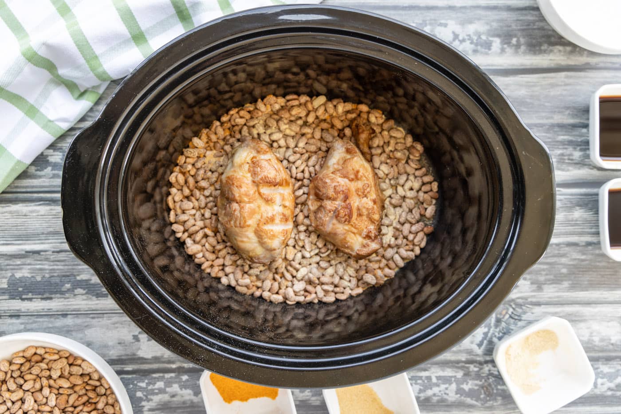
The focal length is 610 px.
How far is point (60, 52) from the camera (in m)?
0.557
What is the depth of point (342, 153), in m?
0.553
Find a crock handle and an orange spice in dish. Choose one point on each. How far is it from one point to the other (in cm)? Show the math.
Crock handle: at (82, 194), depth: about 46.5 cm
Orange spice in dish: at (240, 390), depth: about 57.9 cm
Gap in the image plane: about 21.4 cm
Depth gap = 57.9 - 46.5 = 11.4 cm
Distance = sqrt(gap in the image plane^2 + depth gap^2) = sqrt(21.4^2 + 11.4^2) = 24.2 cm
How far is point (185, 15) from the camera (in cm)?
56.9
